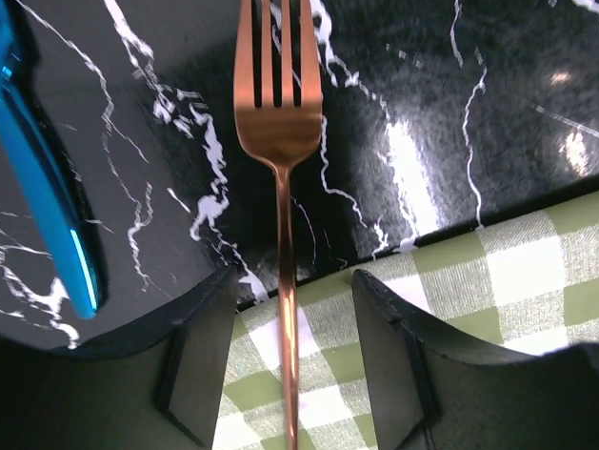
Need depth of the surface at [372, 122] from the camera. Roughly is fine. ~13 cm
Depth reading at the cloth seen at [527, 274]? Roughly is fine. ~14 cm
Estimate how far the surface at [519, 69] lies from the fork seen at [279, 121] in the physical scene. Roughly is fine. ~8 cm
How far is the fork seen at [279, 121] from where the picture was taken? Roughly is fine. ~13 cm
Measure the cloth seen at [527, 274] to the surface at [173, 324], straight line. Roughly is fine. ~13 cm
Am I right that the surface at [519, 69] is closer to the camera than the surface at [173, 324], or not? no
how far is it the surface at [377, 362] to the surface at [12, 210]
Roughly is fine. ~15 cm
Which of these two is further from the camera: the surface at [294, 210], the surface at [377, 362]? the surface at [294, 210]
